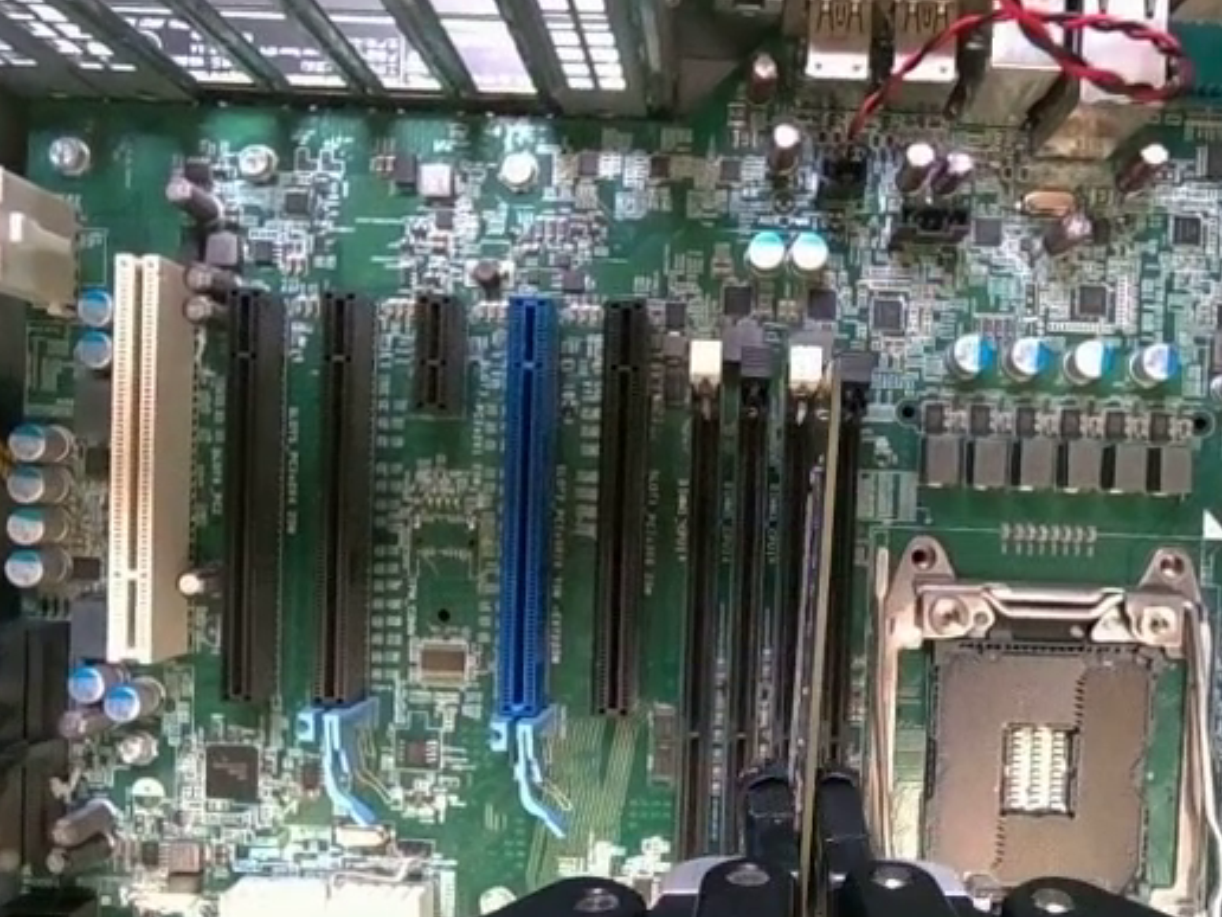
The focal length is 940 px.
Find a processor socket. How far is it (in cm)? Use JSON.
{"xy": [1036, 759], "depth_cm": 20.8}
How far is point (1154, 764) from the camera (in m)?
0.210
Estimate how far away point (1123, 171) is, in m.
0.203
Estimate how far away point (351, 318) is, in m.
0.197
